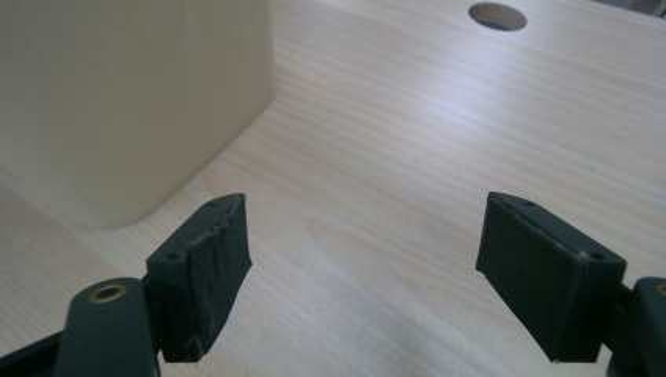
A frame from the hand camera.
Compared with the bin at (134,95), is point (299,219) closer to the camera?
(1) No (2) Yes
1
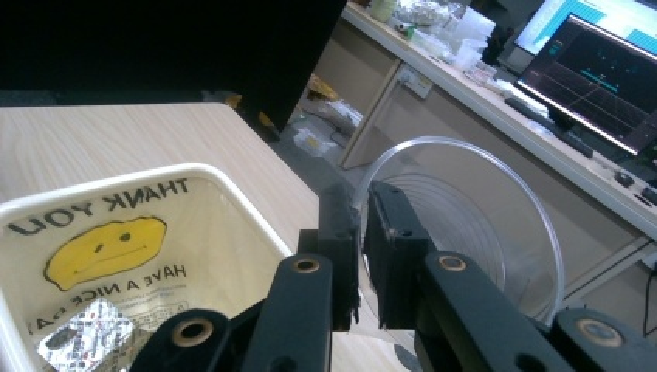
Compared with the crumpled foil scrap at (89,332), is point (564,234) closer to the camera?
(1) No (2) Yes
1
